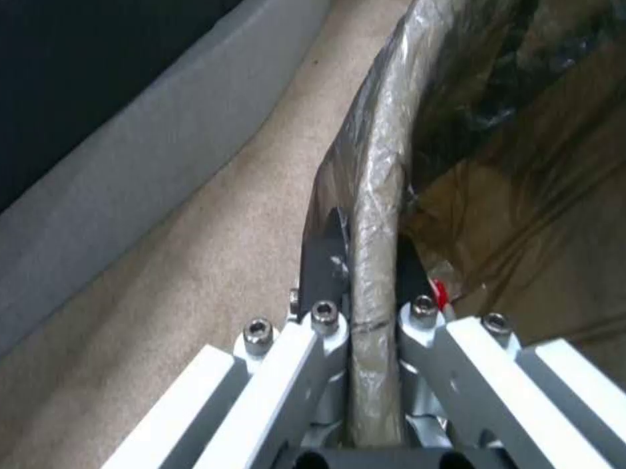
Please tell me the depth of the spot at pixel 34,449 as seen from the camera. 14.9 in
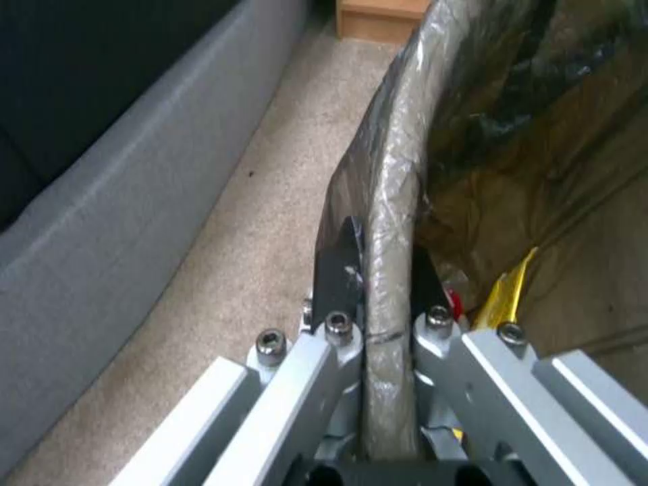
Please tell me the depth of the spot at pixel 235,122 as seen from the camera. 23.5 in
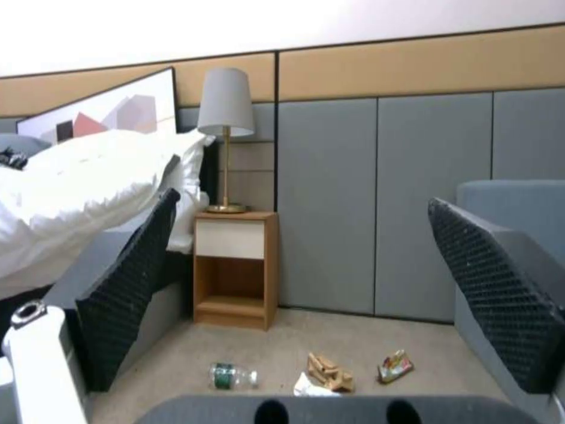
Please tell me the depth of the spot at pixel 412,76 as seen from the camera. 60.7 in
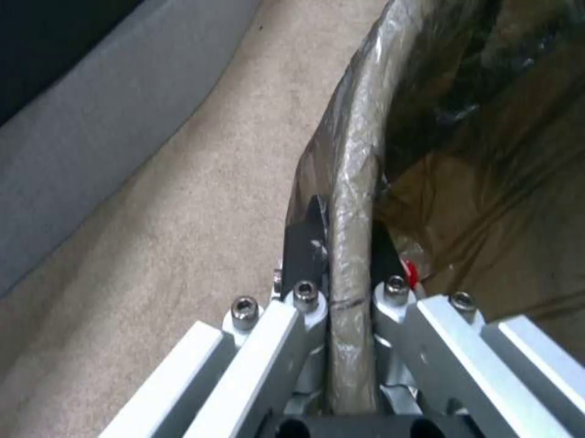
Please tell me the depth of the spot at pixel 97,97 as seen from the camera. 17.4 in
